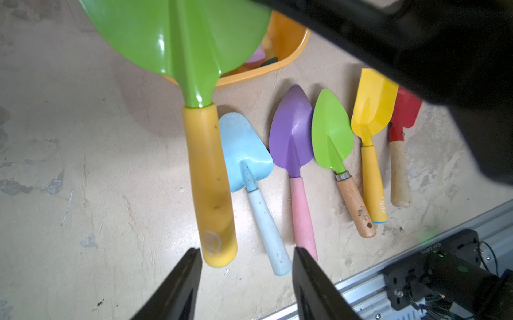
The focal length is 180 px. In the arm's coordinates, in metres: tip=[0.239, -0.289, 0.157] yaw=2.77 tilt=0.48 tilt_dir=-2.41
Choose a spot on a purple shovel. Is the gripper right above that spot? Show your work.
Purple shovel: at (291, 149)
Going straight down, the gripper lands at: (242, 240)
Gap right in the picture ≈ 0.090 m
Gap up in the picture ≈ 0.051 m
Picture right, in the arm's axes = (cos(yaw), sin(yaw)) = (cos(2.77), sin(2.77)) = (-0.932, 0.363)
Picture up, in the arm's axes = (-sin(yaw), cos(yaw)) = (-0.363, -0.932)
Move = gap right · picture right + gap up · picture up = 0.090 · (-0.932, 0.363) + 0.051 · (-0.363, -0.932) = (-0.102, -0.015) m
New position = tip + move = (0.239, -0.289) + (-0.102, -0.015) = (0.137, -0.304) m
Distance to move = √((-0.102)² + (-0.015)²) = 0.103 m
Lined up (within 0.02 m)? 0.103 ≥ 0.02, so no
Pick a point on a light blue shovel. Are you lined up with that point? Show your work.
Light blue shovel: at (248, 160)
Going straight down, the gripper lands at: (242, 240)
Gap right in the picture ≈ 0.030 m
Gap up in the picture ≈ 0.039 m
Picture right, in the arm's axes = (cos(yaw), sin(yaw)) = (cos(2.77), sin(2.77)) = (-0.932, 0.363)
Picture up, in the arm's axes = (-sin(yaw), cos(yaw)) = (-0.363, -0.932)
Move = gap right · picture right + gap up · picture up = 0.030 · (-0.932, 0.363) + 0.039 · (-0.363, -0.932) = (-0.042, -0.025) m
New position = tip + move = (0.239, -0.289) + (-0.042, -0.025) = (0.197, -0.314) m
Distance to move = √((-0.042)² + (-0.025)²) = 0.049 m
Lined up (within 0.02 m)? 0.049 ≥ 0.02, so no
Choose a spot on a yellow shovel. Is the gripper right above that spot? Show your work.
Yellow shovel: at (376, 95)
Going straight down, the gripper lands at: (242, 240)
Gap right in the picture ≈ 0.210 m
Gap up in the picture ≈ 0.120 m
Picture right, in the arm's axes = (cos(yaw), sin(yaw)) = (cos(2.77), sin(2.77)) = (-0.932, 0.363)
Picture up, in the arm's axes = (-sin(yaw), cos(yaw)) = (-0.363, -0.932)
Move = gap right · picture right + gap up · picture up = 0.210 · (-0.932, 0.363) + 0.120 · (-0.363, -0.932) = (-0.239, -0.036) m
New position = tip + move = (0.239, -0.289) + (-0.239, -0.036) = (0.000, -0.325) m
Distance to move = √((-0.239)² + (-0.036)²) = 0.242 m
Lined up (within 0.02 m)? 0.242 ≥ 0.02, so no
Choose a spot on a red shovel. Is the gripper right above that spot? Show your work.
Red shovel: at (407, 107)
Going straight down, the gripper lands at: (242, 240)
Gap right in the picture ≈ 0.272 m
Gap up in the picture ≈ 0.108 m
Picture right, in the arm's axes = (cos(yaw), sin(yaw)) = (cos(2.77), sin(2.77)) = (-0.932, 0.363)
Picture up, in the arm's axes = (-sin(yaw), cos(yaw)) = (-0.363, -0.932)
Move = gap right · picture right + gap up · picture up = 0.272 · (-0.932, 0.363) + 0.108 · (-0.363, -0.932) = (-0.293, -0.002) m
New position = tip + move = (0.239, -0.289) + (-0.293, -0.002) = (-0.054, -0.291) m
Distance to move = √((-0.293)² + (-0.002)²) = 0.293 m
Lined up (within 0.02 m)? 0.293 ≥ 0.02, so no
